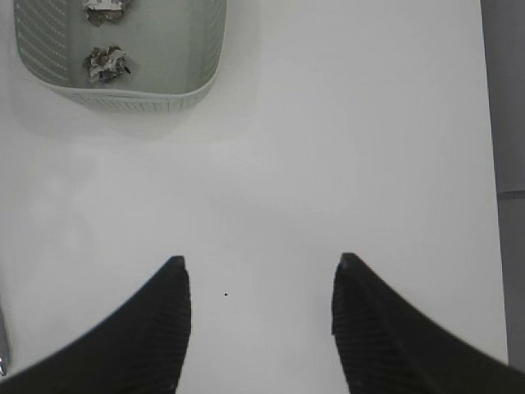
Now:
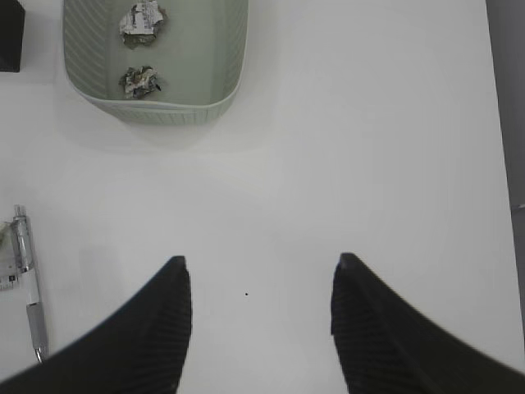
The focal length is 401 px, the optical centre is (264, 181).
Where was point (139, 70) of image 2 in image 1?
[106, 50]
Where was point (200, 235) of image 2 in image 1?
[177, 232]
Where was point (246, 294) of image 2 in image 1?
[227, 294]
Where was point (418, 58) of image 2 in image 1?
[408, 42]
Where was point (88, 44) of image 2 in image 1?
[45, 21]
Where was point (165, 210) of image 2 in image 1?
[137, 206]
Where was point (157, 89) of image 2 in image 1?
[126, 71]
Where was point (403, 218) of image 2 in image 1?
[389, 212]
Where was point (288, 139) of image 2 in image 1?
[271, 129]
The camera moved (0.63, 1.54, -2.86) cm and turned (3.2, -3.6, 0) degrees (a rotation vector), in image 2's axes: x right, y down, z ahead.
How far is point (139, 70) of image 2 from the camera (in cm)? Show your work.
Match in image 1: (106, 50)
Lens distortion: small
Corrected for the turn = (106, 50) rotated by (-3.2, 3.6, 0) degrees = (137, 77)
Parallax in y = 77 - 70 = 7 px, too small to triangulate
Depth by eye ≈ 42.5 cm
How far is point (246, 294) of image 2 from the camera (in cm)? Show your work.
Match in image 1: (227, 294)
Lens distortion: small
Corrected for the turn = (227, 294) rotated by (-3.2, 3.6, 0) degrees = (252, 318)
Parallax in y = 318 - 294 = 24 px
Pixels from centre = 318 - 181 = 137 px
Depth = (focal length × move down - pixels from centre × move ahead) / parallax = (401 × 1.54 - 137 × (-2.86)) / 24 = (617.54 - (-391.82)) / 24 = 1009.36 / 24 = 42.1 cm
